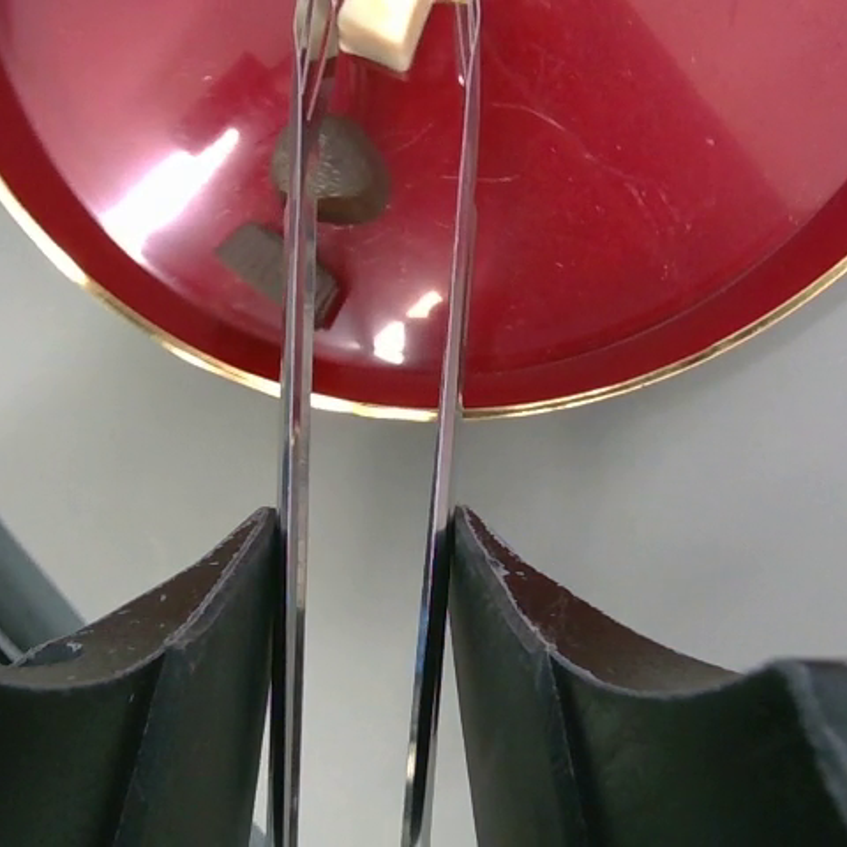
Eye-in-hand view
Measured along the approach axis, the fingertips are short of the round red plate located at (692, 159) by 0.100 metres.
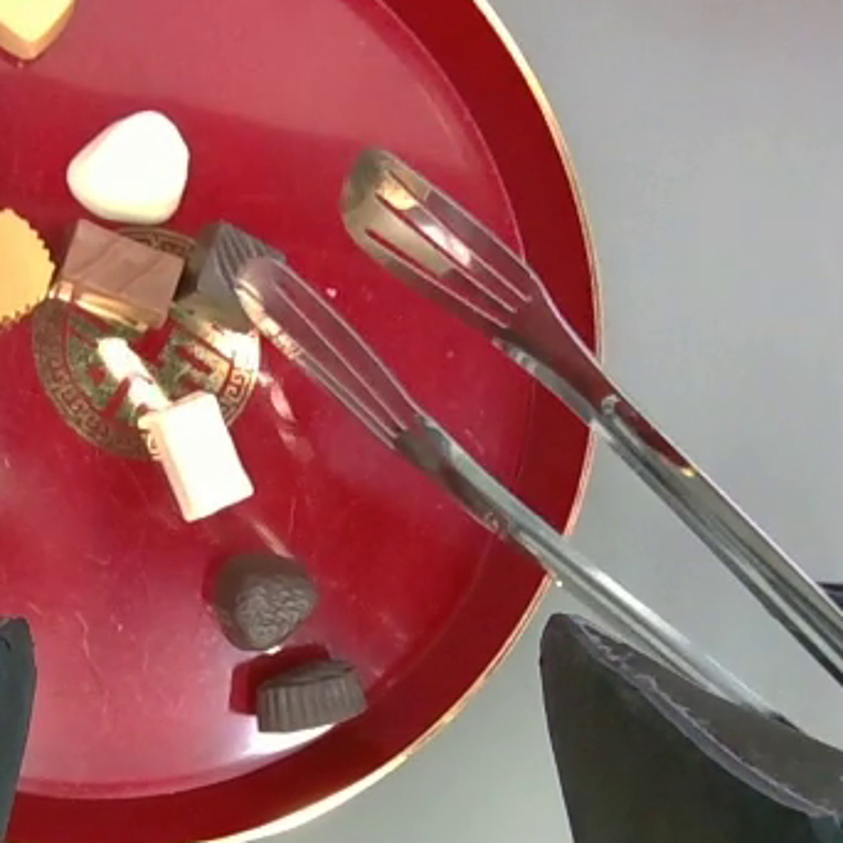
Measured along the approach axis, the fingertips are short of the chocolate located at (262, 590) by 0.091 metres.
